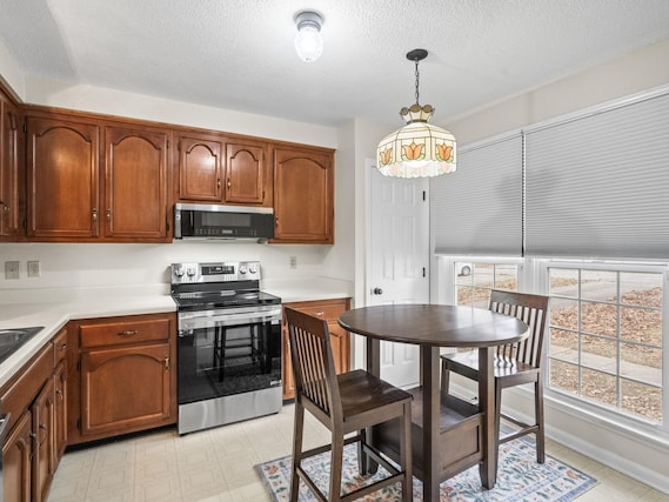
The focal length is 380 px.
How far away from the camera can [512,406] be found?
114 inches

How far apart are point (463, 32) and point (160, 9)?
4.92ft

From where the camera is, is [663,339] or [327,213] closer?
[663,339]

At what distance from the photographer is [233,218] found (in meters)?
3.10

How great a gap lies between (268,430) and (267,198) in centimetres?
182

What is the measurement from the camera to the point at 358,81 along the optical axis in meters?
2.59

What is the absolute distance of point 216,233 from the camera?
3.02m

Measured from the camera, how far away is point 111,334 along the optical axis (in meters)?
2.41

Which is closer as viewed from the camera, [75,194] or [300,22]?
[300,22]

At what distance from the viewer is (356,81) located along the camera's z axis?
8.47ft

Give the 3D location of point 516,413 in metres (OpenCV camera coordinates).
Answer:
(1.35, 1.20, 2.84)

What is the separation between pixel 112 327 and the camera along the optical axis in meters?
2.41

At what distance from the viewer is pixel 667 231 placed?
6.63 ft

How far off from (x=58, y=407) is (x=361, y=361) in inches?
84.1

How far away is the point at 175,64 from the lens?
7.63 feet

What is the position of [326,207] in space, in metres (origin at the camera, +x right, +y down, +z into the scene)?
(-0.08, -0.40, 3.55)

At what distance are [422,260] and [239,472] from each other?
2.31 metres

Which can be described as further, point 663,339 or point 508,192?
point 508,192

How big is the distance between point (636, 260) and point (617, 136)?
721mm

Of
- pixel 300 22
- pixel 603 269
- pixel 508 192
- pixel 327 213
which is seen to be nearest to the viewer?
pixel 300 22

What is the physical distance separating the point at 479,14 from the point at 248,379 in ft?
8.74

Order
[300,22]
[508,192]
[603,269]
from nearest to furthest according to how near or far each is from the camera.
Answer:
[300,22] → [603,269] → [508,192]

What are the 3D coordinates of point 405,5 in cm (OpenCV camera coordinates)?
(32, -113, 175)
